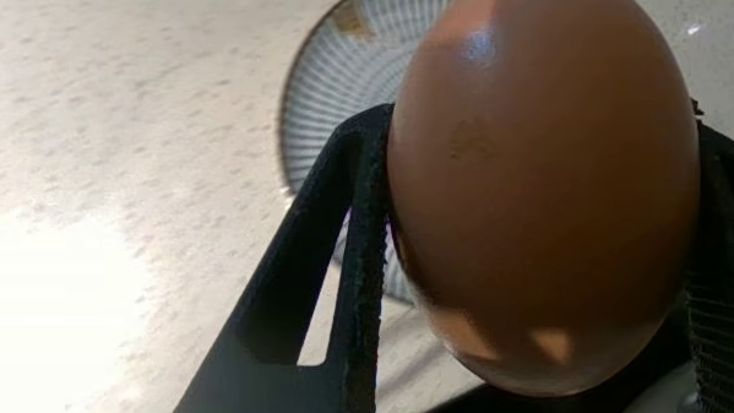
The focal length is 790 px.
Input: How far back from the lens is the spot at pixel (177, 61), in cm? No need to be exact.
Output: Approx. 42 cm
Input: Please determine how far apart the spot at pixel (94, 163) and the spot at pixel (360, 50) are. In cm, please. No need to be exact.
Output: Approx. 14 cm
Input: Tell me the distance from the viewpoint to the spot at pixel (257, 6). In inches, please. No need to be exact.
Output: Approx. 17 in
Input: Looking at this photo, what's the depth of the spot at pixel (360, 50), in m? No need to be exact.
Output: Approx. 0.41 m
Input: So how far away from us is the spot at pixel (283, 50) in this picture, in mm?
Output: Approx. 422 mm
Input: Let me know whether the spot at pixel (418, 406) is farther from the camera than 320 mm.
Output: Yep
